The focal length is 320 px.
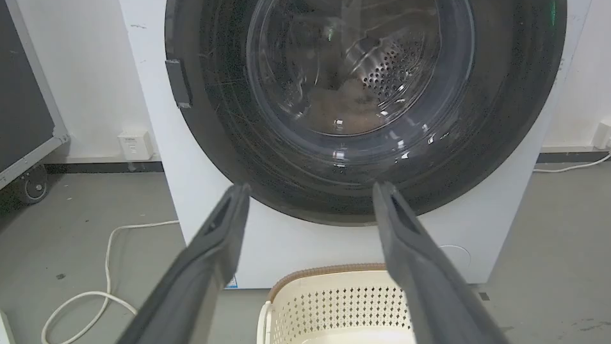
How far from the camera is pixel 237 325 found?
2.040ft

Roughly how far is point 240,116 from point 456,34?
1.035 feet

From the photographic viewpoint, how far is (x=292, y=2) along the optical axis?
40.7 centimetres

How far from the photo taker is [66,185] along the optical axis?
113.5 cm

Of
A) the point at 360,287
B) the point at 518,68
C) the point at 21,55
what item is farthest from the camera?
the point at 21,55

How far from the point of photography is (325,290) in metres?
0.555

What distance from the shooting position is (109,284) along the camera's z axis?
0.729m

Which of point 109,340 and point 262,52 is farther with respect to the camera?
point 109,340

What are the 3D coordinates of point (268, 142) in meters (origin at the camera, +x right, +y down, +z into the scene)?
(-0.056, -0.044, 0.472)

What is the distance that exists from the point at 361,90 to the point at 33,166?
3.658 ft

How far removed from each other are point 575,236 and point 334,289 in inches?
27.75

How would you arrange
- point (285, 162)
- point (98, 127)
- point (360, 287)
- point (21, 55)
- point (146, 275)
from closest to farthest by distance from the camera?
point (285, 162)
point (360, 287)
point (146, 275)
point (21, 55)
point (98, 127)

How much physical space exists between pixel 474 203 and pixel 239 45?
0.459 m

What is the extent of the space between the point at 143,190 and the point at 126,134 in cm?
20.5

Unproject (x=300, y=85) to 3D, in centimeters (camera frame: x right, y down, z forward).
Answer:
(-0.7, -13.1, 47.3)

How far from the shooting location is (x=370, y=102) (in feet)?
1.585

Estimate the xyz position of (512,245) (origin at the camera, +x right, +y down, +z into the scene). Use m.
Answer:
(0.529, 0.188, 0.773)

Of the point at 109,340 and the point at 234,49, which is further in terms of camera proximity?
the point at 109,340

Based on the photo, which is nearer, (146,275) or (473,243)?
(473,243)

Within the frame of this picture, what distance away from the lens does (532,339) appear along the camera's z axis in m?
0.565

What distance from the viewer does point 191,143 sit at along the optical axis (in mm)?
485

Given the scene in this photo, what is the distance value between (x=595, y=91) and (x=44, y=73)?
1812 millimetres

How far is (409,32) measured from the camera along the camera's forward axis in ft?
1.383
